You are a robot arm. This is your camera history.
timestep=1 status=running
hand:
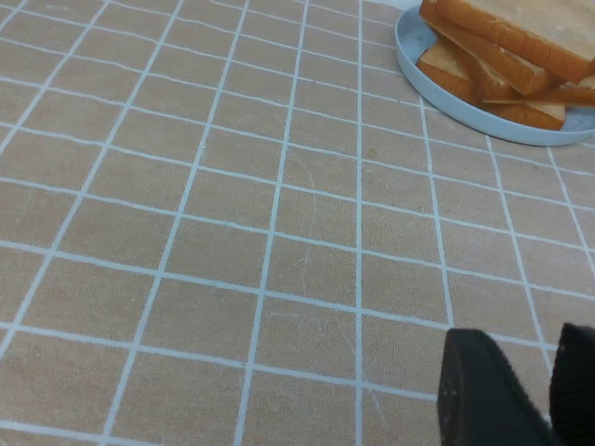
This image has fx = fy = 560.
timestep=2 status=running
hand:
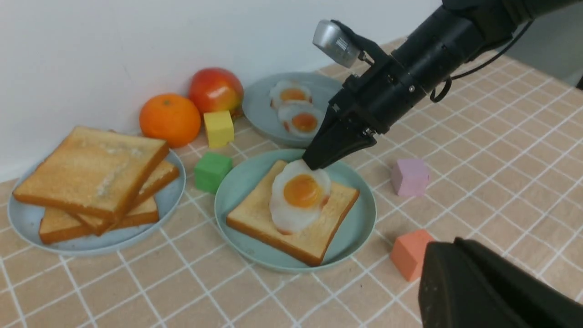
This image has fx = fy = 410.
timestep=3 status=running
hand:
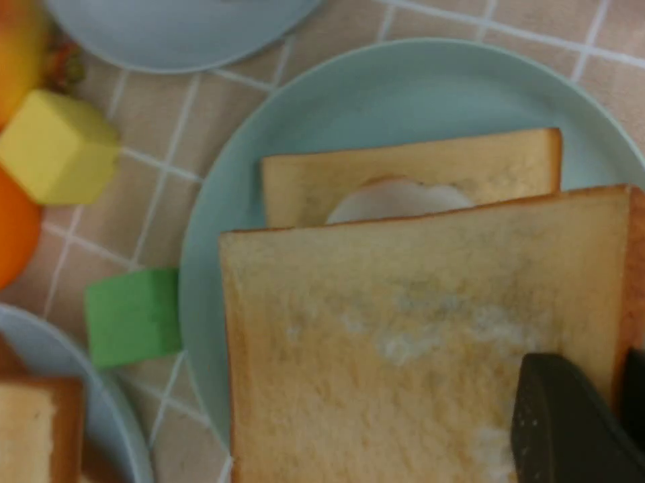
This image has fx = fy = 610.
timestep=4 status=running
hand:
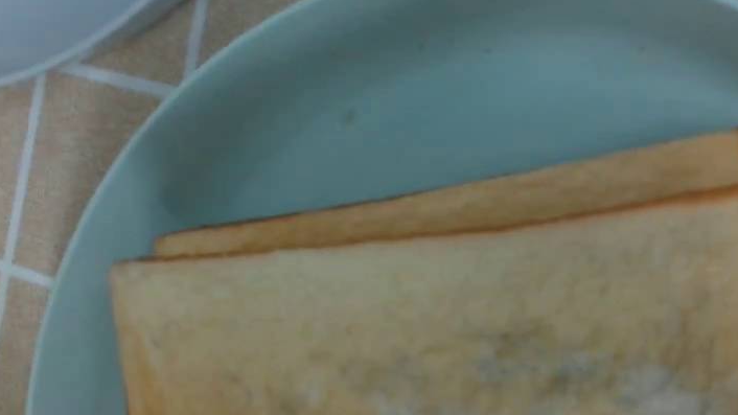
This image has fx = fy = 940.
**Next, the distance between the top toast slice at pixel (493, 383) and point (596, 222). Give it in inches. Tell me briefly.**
Close to 1.0 inches.

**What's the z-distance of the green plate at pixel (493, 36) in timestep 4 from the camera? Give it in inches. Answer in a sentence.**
I'd estimate 6.7 inches.

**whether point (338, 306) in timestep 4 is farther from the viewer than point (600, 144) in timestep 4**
no

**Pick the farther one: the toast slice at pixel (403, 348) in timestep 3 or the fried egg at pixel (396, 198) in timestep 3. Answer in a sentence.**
That's the fried egg.

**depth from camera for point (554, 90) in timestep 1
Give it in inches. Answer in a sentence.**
It's about 16.1 inches away.

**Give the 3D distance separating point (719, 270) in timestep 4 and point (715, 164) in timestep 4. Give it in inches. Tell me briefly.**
Looks like 1.1 inches.

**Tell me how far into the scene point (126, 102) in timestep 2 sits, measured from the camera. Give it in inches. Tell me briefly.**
Around 22.1 inches.

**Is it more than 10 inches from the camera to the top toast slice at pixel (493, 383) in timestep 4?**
no

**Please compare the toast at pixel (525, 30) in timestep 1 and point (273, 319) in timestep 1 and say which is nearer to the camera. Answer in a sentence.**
I'd say point (273, 319) in timestep 1.

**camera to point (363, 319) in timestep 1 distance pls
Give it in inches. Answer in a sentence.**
Point (363, 319) in timestep 1 sits about 10.7 inches away.

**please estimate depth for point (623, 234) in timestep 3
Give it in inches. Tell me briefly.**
4.0 inches.

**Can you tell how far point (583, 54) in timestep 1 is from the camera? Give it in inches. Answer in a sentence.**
That's 14.6 inches.

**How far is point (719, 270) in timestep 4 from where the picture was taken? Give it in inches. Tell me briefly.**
Close to 4.1 inches.

